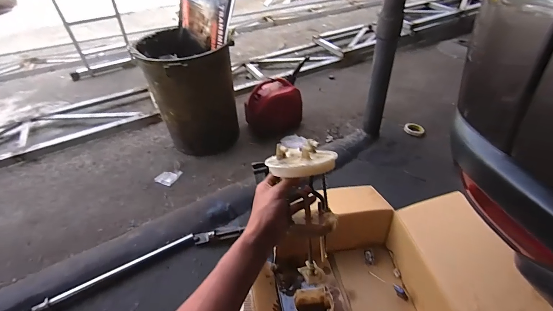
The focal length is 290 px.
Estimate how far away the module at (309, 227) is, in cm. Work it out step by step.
Edge pixels: (309, 139), (307, 283)
Actual span ≈ 26.3 cm
Span in pixels = √((309 - 307)² + (283 - 139)²) = 144 px
Distance from the camera = focal length · actual span / span in pixels = 290 · 26.3 / 144 = 53.0 cm
